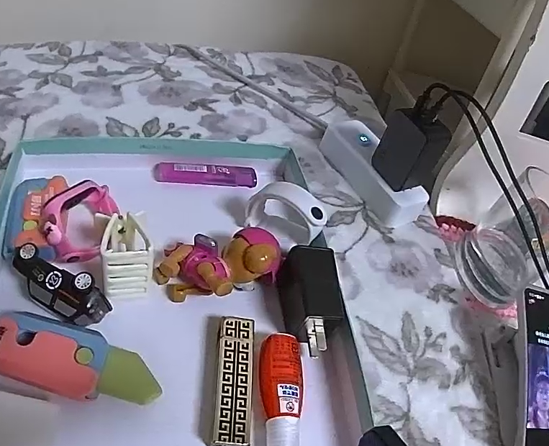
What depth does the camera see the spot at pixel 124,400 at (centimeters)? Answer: About 22.5 cm from the camera.
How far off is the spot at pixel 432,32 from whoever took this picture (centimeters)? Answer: Roughly 59.8 cm from the viewpoint.
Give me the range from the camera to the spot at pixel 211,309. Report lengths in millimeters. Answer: The camera is 284 mm from the spot at pixel 211,309.
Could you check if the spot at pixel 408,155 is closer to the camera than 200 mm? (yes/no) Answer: no
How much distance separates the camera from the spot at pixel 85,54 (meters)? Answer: Its depth is about 0.482 m.
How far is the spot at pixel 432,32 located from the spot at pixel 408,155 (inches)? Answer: 14.1 in
